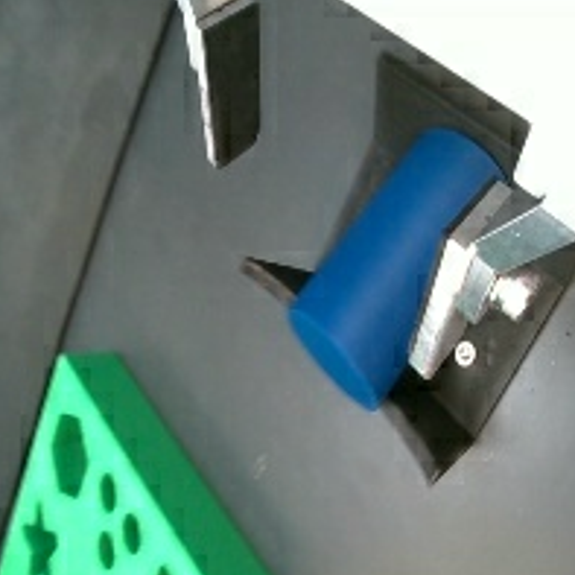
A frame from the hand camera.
> Checking: how far is pixel column 141, row 293 from my camera right now? Use millimetres. No need to be exact. Number only.
389
> Ranking pixel column 494, row 342 and pixel column 56, row 24 by distance from the camera, which comes out farther?
pixel column 56, row 24
> Which one's nearer, pixel column 272, row 386 or pixel column 16, row 71?
pixel column 272, row 386
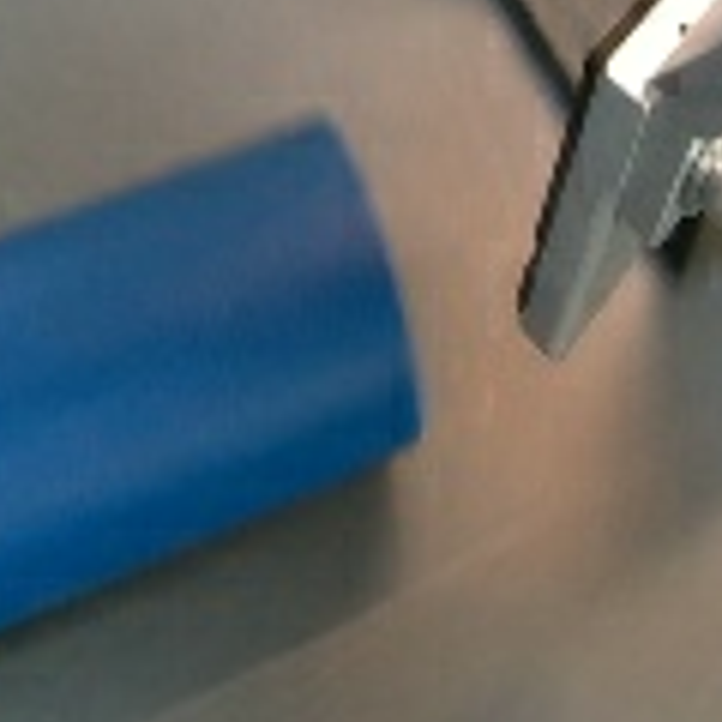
> Checking: how far is pixel column 664, row 57 from my camera right now? Use millimetres. No need to be exact. Number only.
110
> Ranking pixel column 418, row 39 and pixel column 694, row 694 by distance from the camera, which comes out farther?
pixel column 418, row 39
> Which one's nearer, pixel column 670, row 9 or pixel column 147, row 237?
pixel column 670, row 9
